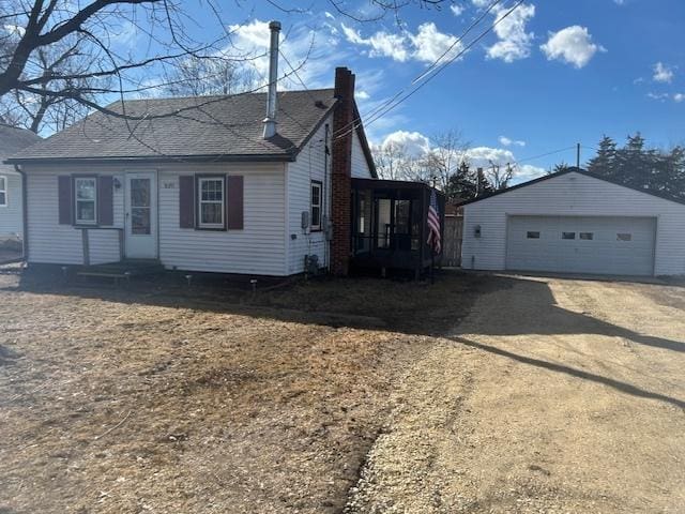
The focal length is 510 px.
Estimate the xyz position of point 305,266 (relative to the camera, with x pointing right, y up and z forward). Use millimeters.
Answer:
(-956, -236, 13195)

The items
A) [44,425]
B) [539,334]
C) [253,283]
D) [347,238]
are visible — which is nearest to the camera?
[44,425]

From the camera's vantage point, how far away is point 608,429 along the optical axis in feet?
13.8

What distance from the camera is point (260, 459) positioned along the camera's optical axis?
351 cm

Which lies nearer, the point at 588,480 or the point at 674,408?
the point at 588,480

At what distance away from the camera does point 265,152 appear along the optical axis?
11547mm

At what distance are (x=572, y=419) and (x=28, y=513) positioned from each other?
13.3 feet

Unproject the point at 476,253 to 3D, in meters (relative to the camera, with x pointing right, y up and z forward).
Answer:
(5.33, 0.15, 20.23)

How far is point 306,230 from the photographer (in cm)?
1320

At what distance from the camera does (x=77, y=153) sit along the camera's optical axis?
13375 mm

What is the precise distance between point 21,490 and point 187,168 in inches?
404

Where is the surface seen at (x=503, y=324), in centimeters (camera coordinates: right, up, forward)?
(271, -114, 856)

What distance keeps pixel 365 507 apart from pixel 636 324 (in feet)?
25.4

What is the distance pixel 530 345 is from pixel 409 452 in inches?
159

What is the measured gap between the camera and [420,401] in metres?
4.80

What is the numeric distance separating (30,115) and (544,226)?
1717cm

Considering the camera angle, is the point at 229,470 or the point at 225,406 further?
the point at 225,406

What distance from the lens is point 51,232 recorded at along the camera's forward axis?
549 inches

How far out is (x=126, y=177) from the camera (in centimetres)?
1307

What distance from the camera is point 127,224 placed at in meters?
13.2

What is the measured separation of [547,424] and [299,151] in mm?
8690

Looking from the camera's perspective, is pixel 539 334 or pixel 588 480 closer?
pixel 588 480

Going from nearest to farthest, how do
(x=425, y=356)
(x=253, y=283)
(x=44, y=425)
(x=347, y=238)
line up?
1. (x=44, y=425)
2. (x=425, y=356)
3. (x=253, y=283)
4. (x=347, y=238)
